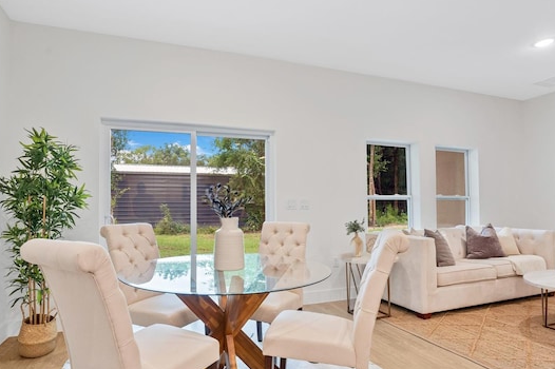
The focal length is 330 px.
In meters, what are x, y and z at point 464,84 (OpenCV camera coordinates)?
(2.62, -1.39, 4.89)

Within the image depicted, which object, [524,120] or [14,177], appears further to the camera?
[524,120]

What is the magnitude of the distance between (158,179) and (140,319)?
1.73 metres

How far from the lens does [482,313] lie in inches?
137

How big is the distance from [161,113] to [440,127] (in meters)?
3.81

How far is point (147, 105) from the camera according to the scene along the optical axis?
334 centimetres

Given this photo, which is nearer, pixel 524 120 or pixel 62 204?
pixel 62 204

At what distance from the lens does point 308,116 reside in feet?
13.3

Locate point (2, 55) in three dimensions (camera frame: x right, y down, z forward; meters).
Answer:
(-2.31, -1.08, 2.76)

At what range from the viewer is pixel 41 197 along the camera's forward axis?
7.91 ft

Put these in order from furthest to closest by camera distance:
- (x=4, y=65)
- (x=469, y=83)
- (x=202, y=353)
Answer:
(x=469, y=83)
(x=4, y=65)
(x=202, y=353)

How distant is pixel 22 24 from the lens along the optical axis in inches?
117

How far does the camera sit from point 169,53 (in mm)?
3470

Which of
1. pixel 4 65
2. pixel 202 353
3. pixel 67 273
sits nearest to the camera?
pixel 67 273

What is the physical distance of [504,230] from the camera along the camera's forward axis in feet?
14.4

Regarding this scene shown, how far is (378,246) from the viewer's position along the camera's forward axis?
1818 mm

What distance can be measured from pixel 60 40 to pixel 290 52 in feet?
7.40

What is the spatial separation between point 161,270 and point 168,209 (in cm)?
149

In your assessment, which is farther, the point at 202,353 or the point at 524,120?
the point at 524,120

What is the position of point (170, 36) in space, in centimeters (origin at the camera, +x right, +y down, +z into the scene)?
(-107, -146, 334)

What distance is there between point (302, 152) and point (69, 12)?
8.53ft

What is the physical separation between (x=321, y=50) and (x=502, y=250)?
324 centimetres

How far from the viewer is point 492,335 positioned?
286 cm
